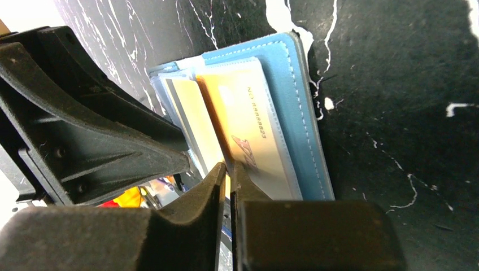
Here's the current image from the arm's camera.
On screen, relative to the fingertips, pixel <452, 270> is lower.
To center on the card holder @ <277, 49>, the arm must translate right.
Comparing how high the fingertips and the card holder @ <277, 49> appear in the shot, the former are lower.
